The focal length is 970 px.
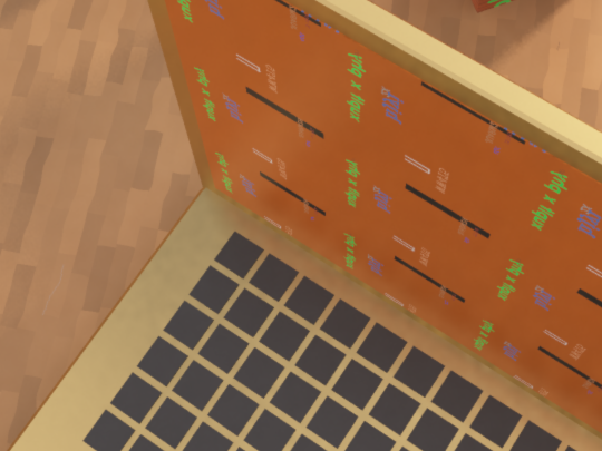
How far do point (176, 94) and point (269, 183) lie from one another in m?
0.050

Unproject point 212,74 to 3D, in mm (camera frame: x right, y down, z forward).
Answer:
(-30, -52, 334)

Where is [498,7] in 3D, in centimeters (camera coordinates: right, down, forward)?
(9.7, -10.7, 47.1)

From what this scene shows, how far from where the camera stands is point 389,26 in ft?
0.816

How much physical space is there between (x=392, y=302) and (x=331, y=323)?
28 mm

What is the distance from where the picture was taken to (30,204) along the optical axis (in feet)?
1.525

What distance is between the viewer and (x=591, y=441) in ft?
1.292

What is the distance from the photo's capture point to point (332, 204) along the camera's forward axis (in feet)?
1.192

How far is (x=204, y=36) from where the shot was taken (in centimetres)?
31.3

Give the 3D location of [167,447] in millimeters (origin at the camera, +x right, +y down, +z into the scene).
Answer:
(-56, 94, 412)

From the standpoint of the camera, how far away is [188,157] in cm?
46.4

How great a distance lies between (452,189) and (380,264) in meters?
0.097

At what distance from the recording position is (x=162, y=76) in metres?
0.478

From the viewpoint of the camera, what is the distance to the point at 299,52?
0.282 metres

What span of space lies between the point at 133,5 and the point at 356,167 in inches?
8.55

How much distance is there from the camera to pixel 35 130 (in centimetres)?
47.6
